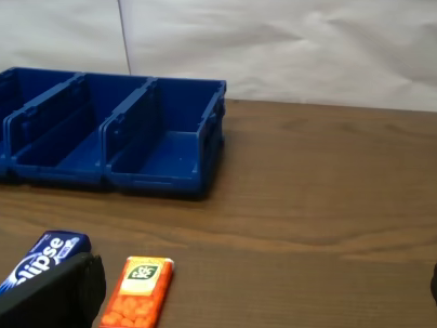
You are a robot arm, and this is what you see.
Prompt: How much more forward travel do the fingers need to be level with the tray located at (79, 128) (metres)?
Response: 0.342m

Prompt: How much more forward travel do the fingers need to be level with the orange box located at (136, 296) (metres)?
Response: 0.103m

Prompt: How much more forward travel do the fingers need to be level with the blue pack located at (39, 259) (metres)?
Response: 0.122m

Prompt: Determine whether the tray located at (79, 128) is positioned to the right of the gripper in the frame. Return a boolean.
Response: False

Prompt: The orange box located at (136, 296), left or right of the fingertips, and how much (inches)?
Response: Left 4.0in

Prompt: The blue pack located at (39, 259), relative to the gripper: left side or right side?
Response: Left

